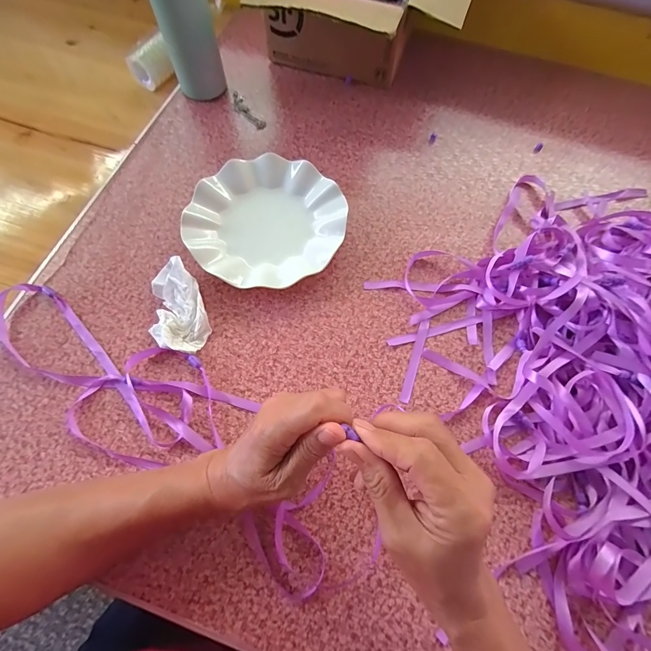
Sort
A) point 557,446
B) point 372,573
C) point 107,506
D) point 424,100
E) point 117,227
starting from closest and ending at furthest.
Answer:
point 107,506, point 372,573, point 557,446, point 117,227, point 424,100

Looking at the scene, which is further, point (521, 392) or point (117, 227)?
point (117, 227)

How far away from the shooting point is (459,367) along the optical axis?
362 mm

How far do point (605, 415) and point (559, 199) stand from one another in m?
0.28

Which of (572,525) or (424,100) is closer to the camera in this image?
(572,525)

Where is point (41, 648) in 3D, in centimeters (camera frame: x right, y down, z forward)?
(-68.5, 78.1, 82.0)

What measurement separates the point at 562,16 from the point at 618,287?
446 mm

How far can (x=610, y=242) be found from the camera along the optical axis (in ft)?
1.33

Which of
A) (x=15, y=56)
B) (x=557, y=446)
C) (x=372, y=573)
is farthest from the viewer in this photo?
(x=15, y=56)

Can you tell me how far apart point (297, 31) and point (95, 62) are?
0.35m

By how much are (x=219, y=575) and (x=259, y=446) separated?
14.7 centimetres

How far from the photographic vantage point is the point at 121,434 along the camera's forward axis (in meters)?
0.33

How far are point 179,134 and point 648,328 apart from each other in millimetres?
594

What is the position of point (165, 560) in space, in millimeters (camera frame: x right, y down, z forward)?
(-137, 201, 290)

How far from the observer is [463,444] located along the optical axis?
33.3 cm

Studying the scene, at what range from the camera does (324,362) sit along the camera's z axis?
36.1cm

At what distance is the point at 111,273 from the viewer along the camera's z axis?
0.39 meters

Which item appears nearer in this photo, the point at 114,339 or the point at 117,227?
the point at 114,339

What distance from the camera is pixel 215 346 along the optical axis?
0.36 m

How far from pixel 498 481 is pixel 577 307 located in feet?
0.62

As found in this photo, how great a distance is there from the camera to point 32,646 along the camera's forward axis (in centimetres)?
82.0

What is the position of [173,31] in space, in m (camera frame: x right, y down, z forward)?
(-0.181, -0.351, 0.406)

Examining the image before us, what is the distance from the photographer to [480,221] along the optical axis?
432 millimetres
